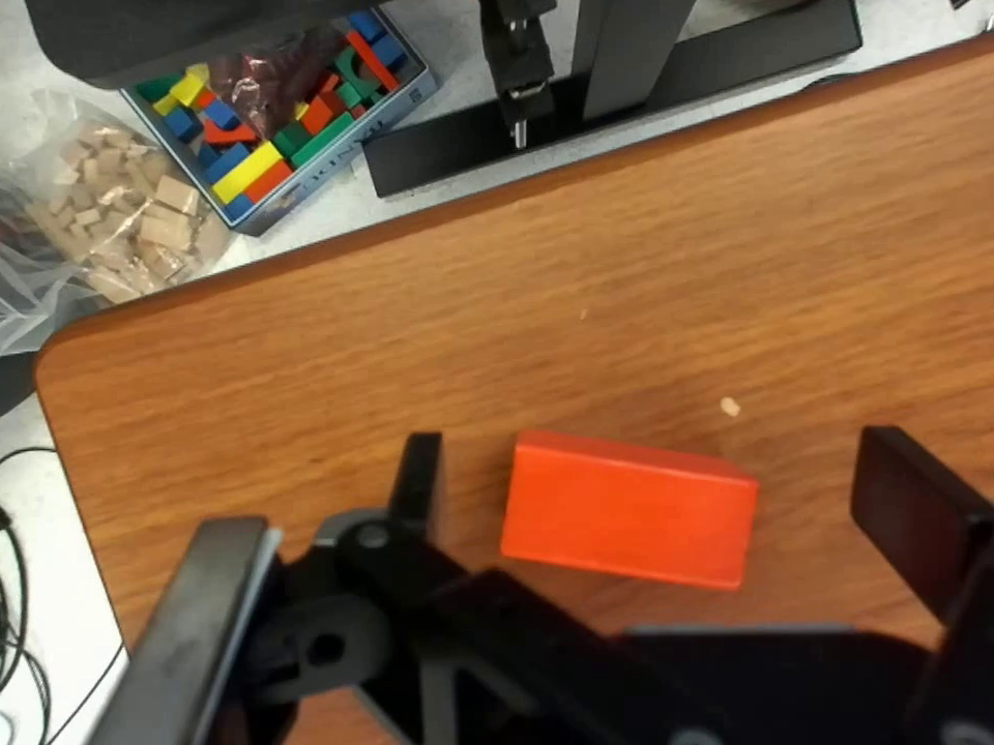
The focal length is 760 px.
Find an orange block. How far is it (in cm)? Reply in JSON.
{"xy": [629, 512], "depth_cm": 18.7}
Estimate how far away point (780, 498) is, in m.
0.222
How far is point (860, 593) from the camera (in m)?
0.224
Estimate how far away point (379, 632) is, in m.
0.108
